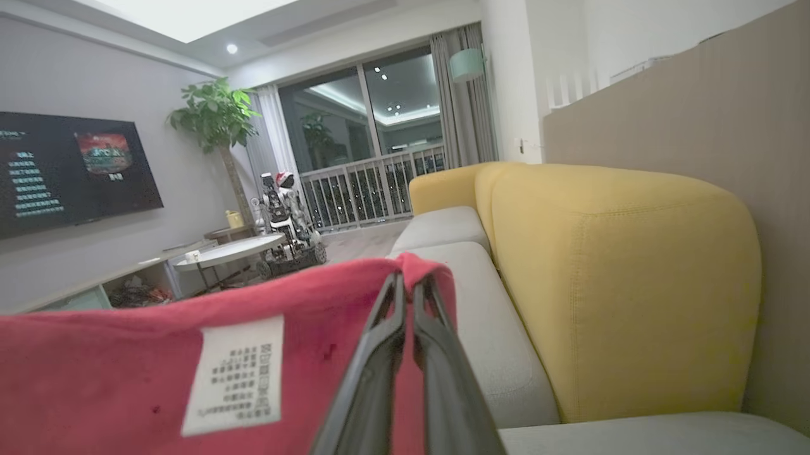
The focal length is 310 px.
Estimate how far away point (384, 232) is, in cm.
385.0
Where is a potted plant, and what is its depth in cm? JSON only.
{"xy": [215, 117], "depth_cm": 325.2}
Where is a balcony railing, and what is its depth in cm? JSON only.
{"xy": [373, 189], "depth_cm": 400.1}
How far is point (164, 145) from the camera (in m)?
2.890
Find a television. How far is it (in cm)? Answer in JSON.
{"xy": [69, 168], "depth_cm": 207.5}
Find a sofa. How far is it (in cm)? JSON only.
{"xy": [620, 284], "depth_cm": 45.6}
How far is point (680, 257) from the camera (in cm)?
43.0
